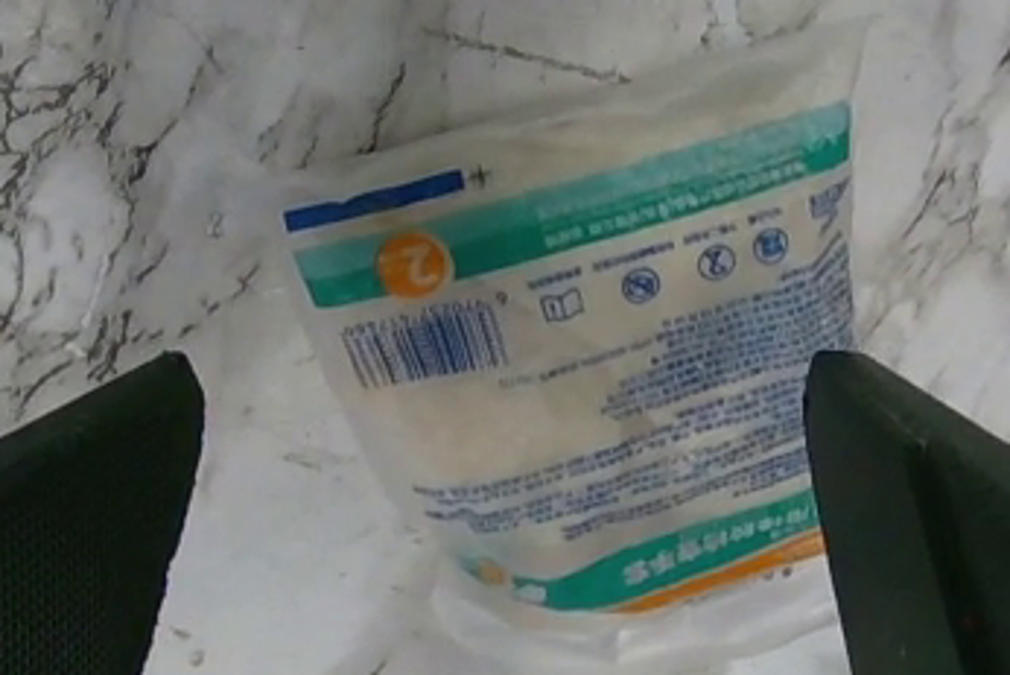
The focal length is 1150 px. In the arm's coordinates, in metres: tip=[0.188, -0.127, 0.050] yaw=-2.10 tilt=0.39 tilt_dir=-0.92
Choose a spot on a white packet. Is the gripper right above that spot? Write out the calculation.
White packet: pixel (570, 308)
Spot straight below the gripper: (491, 318)
Gap right in the image ~ 0.011 m
Gap up in the image ~ 0.001 m
Image right, in the arm's axes = (cos(yaw), sin(yaw)) = (cos(-2.10), sin(-2.10)) = (-0.505, -0.863)
Image up, in the arm's axes = (-sin(yaw), cos(yaw)) = (0.863, -0.505)
Move = gap right * image right + gap up * image up = 0.011 * (-0.505, -0.863) + 0.001 * (0.863, -0.505) = (-0.005, -0.010) m
Target = tip + move = (0.188, -0.127) + (-0.005, -0.010) = (0.183, -0.137) m
Distance to move = sqrt((-0.005)**2 + (-0.010)**2) = 0.011 m
Lined up (within 0.02 m)? 0.011 < 0.02, so yes
